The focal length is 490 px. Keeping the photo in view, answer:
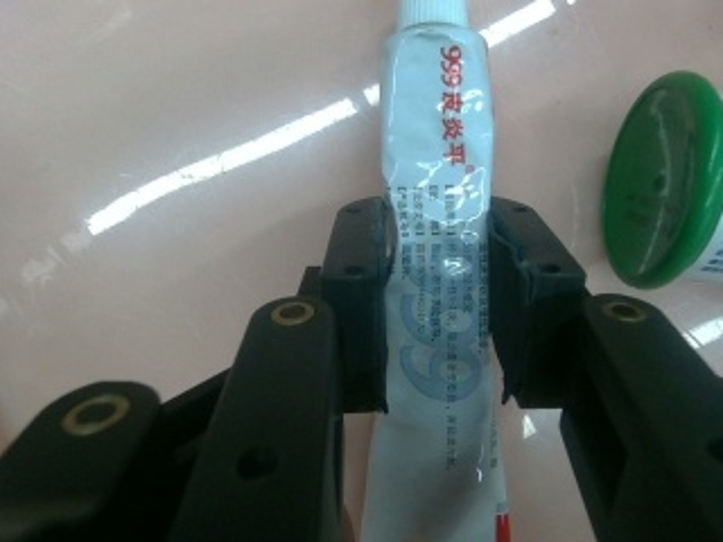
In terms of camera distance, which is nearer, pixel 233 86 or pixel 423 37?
pixel 423 37

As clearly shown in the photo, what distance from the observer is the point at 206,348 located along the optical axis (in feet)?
0.37

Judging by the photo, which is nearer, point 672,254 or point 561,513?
point 672,254

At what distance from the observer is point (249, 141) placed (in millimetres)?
114

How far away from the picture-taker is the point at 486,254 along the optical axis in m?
0.09

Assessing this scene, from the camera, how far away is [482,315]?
0.09 meters

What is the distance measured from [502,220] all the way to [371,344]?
0.104 feet

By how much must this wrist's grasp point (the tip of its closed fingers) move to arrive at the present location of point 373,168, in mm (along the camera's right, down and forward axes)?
(-12, -19, 4)

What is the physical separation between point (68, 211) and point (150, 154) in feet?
0.07

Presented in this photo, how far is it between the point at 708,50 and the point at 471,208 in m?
0.07

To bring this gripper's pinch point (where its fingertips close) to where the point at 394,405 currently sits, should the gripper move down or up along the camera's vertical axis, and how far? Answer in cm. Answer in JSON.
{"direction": "down", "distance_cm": 3.0}

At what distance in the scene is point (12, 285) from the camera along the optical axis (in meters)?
0.12

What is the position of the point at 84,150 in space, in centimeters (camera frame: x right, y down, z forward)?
(-6.2, -2.7, 11.6)

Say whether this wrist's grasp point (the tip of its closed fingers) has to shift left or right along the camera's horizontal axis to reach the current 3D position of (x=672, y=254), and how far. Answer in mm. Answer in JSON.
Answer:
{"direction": "right", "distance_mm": 37}

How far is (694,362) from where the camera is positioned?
61 millimetres

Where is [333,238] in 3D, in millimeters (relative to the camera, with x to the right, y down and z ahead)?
(-5, -6, 90)

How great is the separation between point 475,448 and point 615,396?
1.40 inches

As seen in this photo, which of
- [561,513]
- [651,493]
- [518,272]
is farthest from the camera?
[561,513]

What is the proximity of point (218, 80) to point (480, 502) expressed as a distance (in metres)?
0.10

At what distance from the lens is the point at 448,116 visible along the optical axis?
84 mm

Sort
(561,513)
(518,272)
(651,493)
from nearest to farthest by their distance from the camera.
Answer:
(651,493) < (518,272) < (561,513)

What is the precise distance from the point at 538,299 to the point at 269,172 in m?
0.07

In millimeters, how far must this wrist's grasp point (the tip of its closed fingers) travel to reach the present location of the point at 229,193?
47

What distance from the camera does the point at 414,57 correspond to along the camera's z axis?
0.08m

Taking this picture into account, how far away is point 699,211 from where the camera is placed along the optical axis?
0.07 meters

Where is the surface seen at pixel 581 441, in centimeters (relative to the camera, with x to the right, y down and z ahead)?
(3.4, 2.6, 7.3)
